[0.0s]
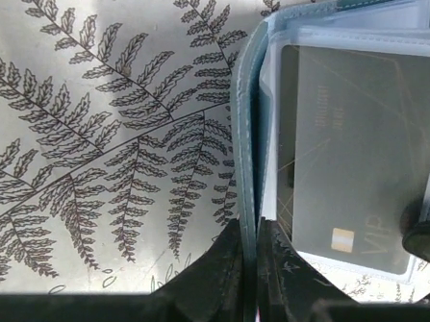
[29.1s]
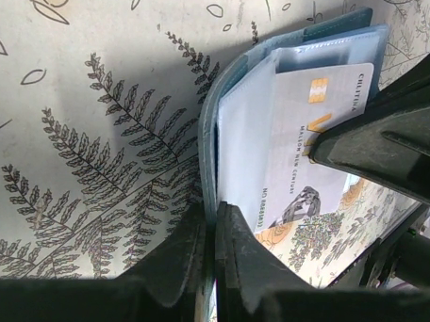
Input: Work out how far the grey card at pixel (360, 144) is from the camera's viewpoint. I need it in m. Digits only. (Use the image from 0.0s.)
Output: 0.129
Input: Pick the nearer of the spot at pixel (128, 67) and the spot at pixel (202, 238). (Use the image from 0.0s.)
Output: spot at pixel (128, 67)
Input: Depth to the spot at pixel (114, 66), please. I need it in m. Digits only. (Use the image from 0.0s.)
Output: 0.123
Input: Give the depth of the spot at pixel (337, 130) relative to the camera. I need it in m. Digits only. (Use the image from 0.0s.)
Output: 0.130
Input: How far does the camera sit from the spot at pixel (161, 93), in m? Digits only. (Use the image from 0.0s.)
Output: 0.134
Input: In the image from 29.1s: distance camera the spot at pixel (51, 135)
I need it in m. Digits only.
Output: 0.112
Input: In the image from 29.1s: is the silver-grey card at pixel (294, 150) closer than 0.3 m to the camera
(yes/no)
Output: yes
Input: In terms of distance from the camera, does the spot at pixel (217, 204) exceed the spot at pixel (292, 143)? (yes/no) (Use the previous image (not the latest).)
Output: yes
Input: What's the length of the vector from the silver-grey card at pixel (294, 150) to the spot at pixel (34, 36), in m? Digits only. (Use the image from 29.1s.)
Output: 0.124
